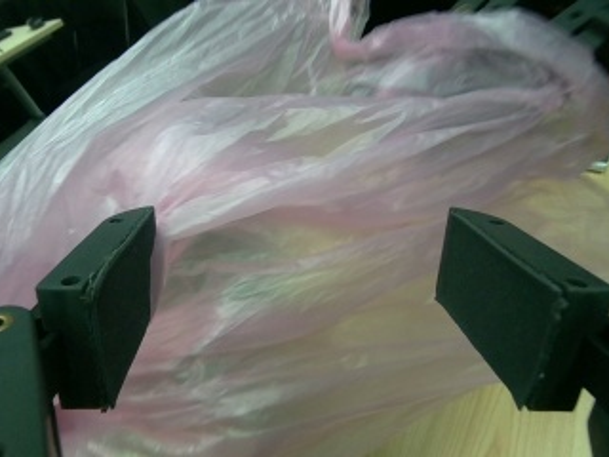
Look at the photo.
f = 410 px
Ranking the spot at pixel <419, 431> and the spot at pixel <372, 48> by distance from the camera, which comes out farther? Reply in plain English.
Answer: The spot at pixel <419, 431> is the farther one.
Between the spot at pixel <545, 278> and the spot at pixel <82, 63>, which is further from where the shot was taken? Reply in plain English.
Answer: The farther one is the spot at pixel <82, 63>.
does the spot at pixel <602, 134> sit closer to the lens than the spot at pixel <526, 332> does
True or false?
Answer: false
